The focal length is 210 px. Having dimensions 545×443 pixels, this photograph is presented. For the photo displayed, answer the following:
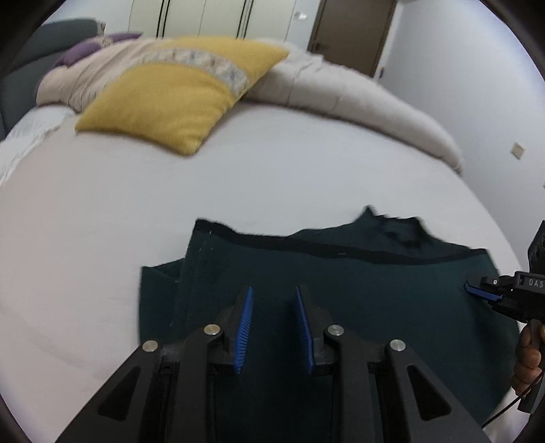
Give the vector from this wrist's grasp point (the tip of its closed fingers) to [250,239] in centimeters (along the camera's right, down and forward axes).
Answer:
(-1.7, -3.1, 3.0)

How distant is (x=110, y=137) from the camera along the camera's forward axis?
0.273 metres

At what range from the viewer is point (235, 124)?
349 millimetres

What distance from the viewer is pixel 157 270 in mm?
134

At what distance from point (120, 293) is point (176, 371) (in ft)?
0.338

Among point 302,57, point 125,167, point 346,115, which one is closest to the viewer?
point 125,167

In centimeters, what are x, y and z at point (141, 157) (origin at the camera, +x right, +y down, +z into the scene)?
(-18.8, -11.1, 24.0)

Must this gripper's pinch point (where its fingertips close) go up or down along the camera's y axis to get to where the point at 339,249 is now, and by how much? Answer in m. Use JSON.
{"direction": "up", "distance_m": 0.022}

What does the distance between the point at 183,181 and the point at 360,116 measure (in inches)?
20.05

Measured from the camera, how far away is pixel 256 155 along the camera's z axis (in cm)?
28.0

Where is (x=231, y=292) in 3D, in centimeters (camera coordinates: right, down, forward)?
(-2.7, 3.7, 13.0)

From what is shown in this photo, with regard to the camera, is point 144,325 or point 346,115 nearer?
point 144,325

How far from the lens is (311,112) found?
498 millimetres

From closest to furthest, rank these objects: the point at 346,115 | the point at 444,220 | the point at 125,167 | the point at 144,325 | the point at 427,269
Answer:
the point at 144,325, the point at 427,269, the point at 125,167, the point at 444,220, the point at 346,115

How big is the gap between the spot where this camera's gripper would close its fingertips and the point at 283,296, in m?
0.010

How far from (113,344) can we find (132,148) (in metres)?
0.285

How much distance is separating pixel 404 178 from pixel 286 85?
1.166ft

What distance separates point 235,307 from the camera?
0.093 meters

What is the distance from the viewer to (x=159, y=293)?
0.123 m

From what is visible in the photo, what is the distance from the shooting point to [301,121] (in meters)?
0.420

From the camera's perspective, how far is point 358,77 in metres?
0.643

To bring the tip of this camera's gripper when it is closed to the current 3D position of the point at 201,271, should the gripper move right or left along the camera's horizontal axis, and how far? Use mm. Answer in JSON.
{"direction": "left", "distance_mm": 49}

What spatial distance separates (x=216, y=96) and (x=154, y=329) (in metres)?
0.337

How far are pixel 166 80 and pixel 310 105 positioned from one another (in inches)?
14.48

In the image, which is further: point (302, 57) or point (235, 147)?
point (302, 57)

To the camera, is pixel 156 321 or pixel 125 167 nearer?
pixel 156 321

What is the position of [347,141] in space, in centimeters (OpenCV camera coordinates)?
(15.9, -19.9, 39.5)
